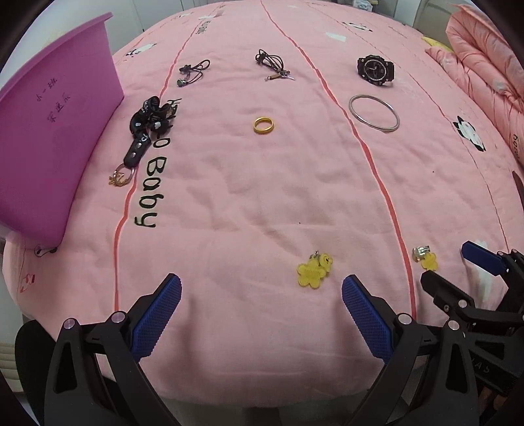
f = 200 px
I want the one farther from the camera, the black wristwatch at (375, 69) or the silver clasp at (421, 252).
black wristwatch
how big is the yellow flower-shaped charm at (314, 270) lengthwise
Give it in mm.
30
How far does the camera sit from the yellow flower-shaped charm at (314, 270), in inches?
5.4
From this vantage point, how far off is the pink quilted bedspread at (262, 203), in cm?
16.0
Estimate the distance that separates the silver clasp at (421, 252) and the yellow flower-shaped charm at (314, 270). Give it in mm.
102
